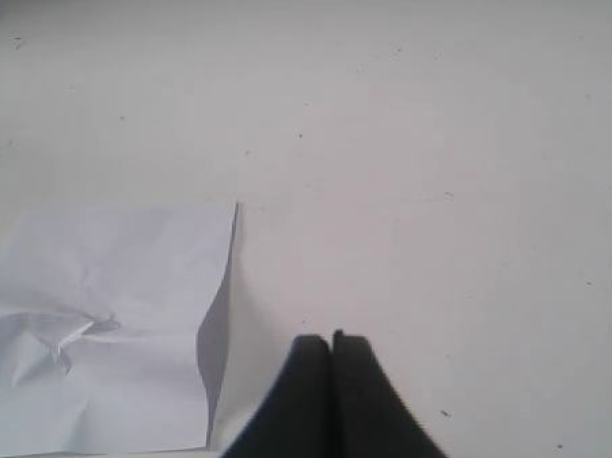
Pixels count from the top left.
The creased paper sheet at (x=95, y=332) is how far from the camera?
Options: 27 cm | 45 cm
27 cm

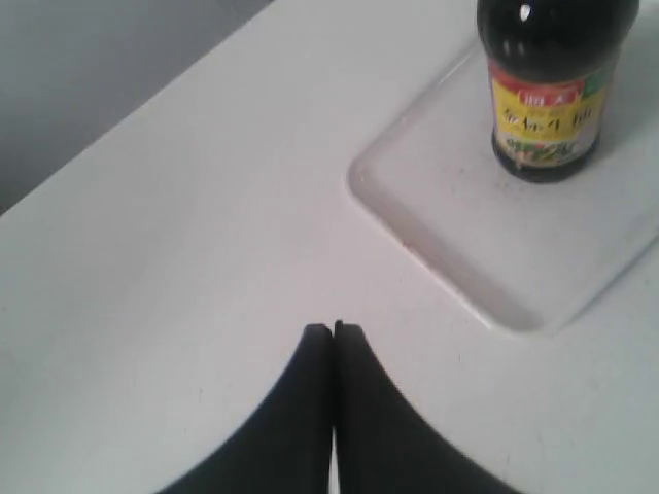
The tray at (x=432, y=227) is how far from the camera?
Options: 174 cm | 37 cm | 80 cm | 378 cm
37 cm

